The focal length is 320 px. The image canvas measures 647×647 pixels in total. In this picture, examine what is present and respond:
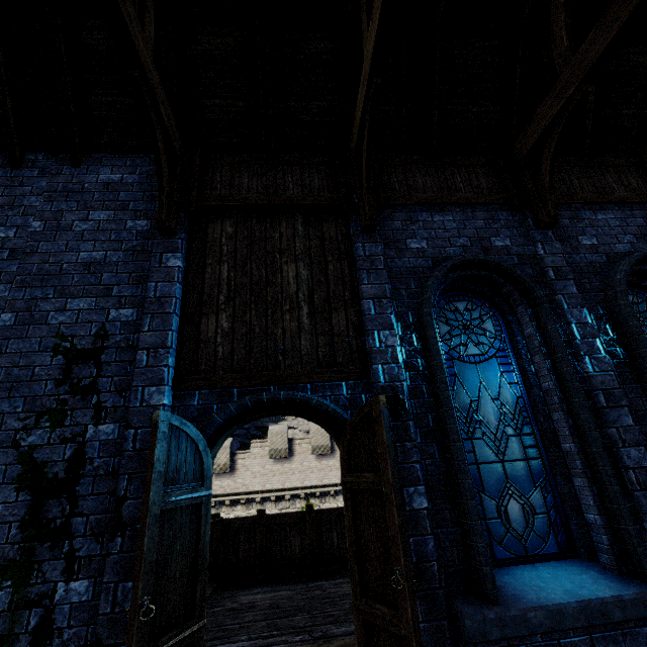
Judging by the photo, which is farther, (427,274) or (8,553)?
(427,274)

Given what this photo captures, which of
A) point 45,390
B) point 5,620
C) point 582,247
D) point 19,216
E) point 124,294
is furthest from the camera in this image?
point 582,247

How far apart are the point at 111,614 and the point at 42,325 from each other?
339 cm

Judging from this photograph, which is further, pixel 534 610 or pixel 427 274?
pixel 427 274

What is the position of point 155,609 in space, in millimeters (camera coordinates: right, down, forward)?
(-1496, 2538, 2875)

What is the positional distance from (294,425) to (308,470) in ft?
128

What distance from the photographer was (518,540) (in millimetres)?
4012

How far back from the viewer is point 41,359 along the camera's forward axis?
404cm

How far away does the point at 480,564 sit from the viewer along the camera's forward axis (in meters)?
3.33

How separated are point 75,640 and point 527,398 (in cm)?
590

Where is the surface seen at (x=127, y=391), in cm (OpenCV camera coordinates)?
(-240, 84, 397)

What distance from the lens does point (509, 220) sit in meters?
5.52

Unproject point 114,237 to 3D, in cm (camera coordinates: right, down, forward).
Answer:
(-310, -128, 481)

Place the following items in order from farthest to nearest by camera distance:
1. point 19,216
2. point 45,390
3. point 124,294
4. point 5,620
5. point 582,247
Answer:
point 582,247, point 19,216, point 124,294, point 45,390, point 5,620

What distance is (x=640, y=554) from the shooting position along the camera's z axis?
345cm

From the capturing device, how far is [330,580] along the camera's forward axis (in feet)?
19.5

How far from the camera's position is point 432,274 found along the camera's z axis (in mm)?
4758

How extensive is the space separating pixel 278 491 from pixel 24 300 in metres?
21.4

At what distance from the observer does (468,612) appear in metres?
3.12

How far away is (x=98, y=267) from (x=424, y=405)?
4880 millimetres

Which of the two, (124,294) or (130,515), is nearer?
(130,515)

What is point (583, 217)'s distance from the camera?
567 centimetres

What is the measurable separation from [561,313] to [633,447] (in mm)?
1904
